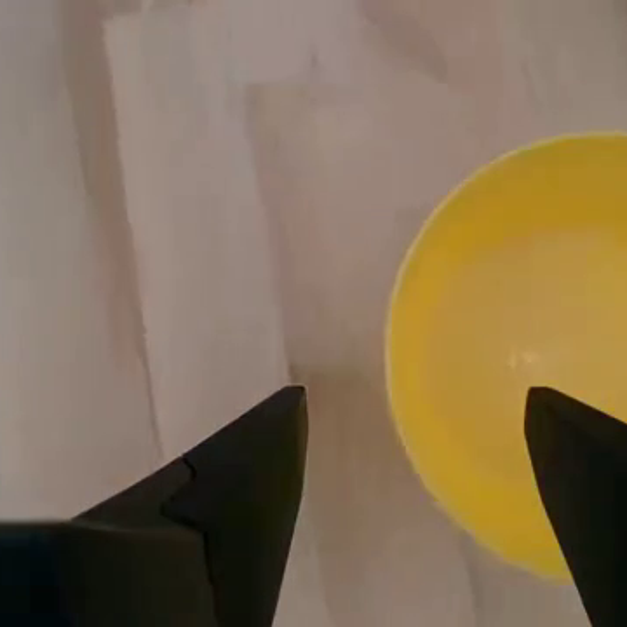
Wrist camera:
[request] Is the yellow bowl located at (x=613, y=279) right of the gripper or left of it?
[reply] right
[request] Along the gripper's pointing direction, how far is the fingertip plane from the yellow bowl? (Unit: centimeters)
[reply] 8.9
